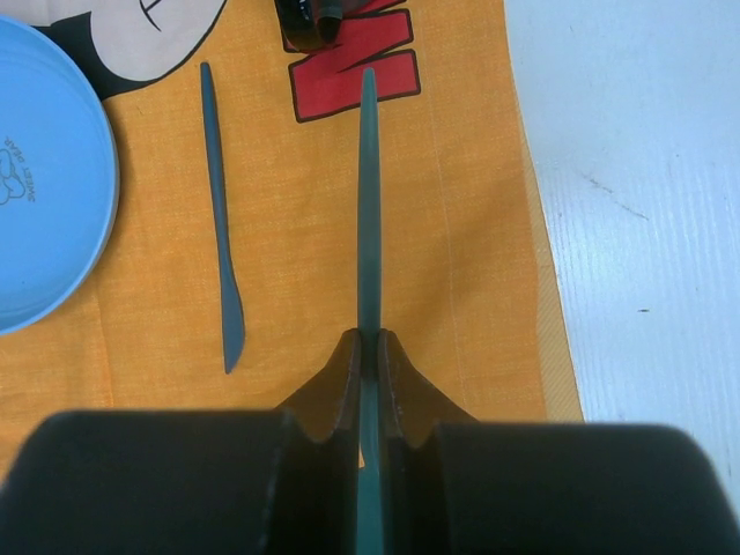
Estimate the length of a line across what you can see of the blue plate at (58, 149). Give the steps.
Physical span ≈ 15.7 cm
Opposite edges: (59, 49), (59, 304)
Span in pixels = 304 - 49 = 255 px
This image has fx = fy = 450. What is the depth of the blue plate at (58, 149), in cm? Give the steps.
Distance = focal length · physical span / span in pixels = 450 · 15.7 / 255 = 27.7 cm
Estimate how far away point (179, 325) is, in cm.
28.5
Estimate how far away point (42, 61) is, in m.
0.280
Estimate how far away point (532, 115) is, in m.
0.242
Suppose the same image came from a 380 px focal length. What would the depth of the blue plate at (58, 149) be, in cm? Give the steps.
Distance = focal length · physical span / span in pixels = 380 · 15.7 / 255 = 23.4 cm
